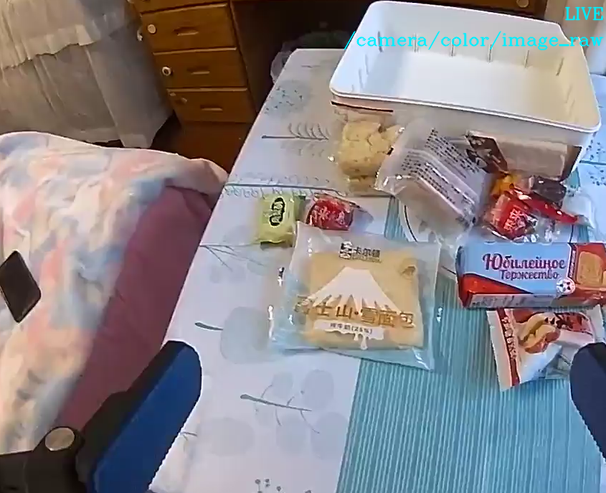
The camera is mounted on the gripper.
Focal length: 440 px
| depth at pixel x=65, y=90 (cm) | 136 |
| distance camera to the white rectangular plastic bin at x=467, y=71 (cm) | 54 |
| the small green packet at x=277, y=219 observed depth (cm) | 46 |
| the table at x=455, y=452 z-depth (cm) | 32 |
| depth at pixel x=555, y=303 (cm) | 34 |
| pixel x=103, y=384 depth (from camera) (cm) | 72 |
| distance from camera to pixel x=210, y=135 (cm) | 154 |
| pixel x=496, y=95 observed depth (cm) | 50 |
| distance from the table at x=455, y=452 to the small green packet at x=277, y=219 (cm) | 29 |
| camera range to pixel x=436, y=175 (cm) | 40 |
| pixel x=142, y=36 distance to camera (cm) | 134 |
